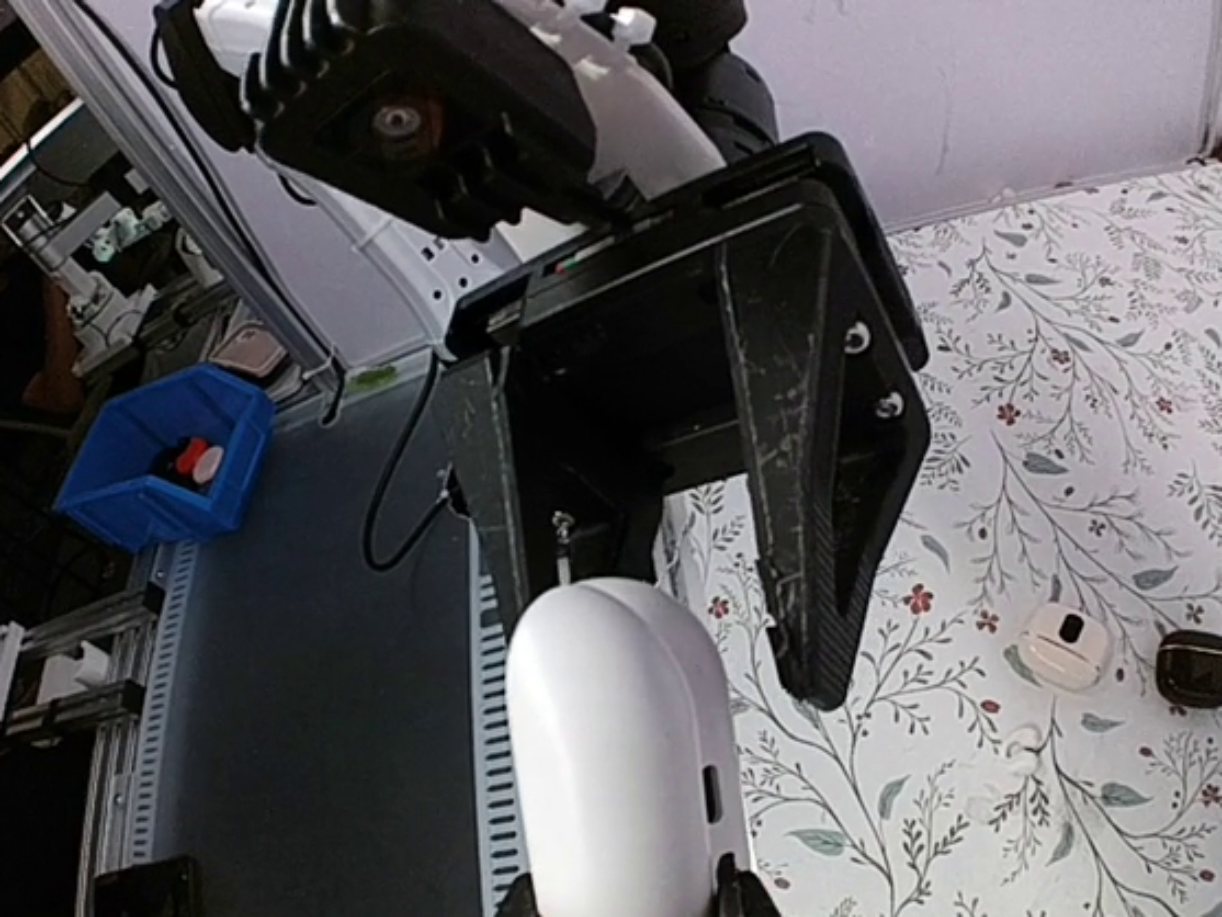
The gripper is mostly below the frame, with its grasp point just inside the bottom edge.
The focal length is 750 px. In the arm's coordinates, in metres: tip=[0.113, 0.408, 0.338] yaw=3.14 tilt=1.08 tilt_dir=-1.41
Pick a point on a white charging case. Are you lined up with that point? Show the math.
White charging case: at (1067, 646)
Spot straight below the gripper: (637, 905)
Gap right in the image ≈ 0.163 m
Gap up in the image ≈ 0.141 m
Image right, in the arm's axes = (cos(yaw), sin(yaw)) = (cos(3.14), sin(3.14)) = (-1.000, 0.002)
Image up, in the arm's axes = (-sin(yaw), cos(yaw)) = (-0.002, -1.000)
Move = gap right × image right + gap up × image up = 0.163 × (-1.000, 0.002) + 0.141 × (-0.002, -1.000) = (-0.163, -0.141) m
Goal = tip + move = (0.113, 0.408) + (-0.163, -0.141) = (-0.050, 0.267) m
Distance to move = √((-0.163)² + (-0.141)²) = 0.216 m
Lined up (within 0.02 m)? 0.216 ≥ 0.02, so no
